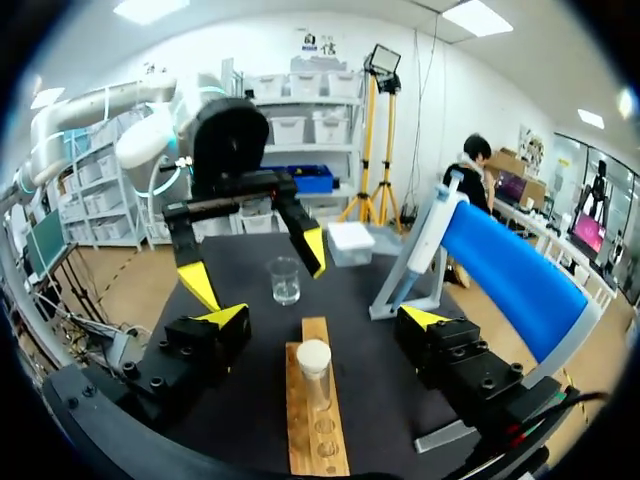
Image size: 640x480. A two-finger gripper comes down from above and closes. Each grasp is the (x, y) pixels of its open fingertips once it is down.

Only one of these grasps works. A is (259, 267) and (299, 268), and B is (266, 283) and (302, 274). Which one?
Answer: B

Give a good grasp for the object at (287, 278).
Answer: [[263, 280], [304, 275]]

